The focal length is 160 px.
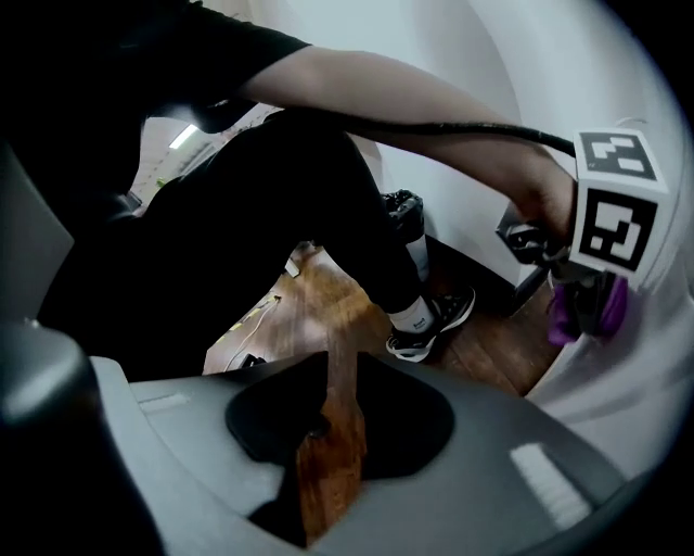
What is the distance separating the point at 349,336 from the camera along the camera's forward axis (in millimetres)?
554

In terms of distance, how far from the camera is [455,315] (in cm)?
39.5

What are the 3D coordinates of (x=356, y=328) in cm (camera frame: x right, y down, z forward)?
(4.2, 19.3, 56.6)

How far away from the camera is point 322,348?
1.846 feet

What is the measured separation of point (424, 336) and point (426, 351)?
0.149 ft

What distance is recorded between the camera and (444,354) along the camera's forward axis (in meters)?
0.380

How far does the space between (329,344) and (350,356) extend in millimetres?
102

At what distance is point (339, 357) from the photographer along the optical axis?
1.656ft

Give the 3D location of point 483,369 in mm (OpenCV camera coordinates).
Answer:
(349, 240, 303)

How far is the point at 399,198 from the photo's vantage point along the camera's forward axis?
1.735 ft

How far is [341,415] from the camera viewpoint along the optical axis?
365 mm

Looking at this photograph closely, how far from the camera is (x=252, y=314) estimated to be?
0.924 meters

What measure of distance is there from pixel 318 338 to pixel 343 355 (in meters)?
0.137
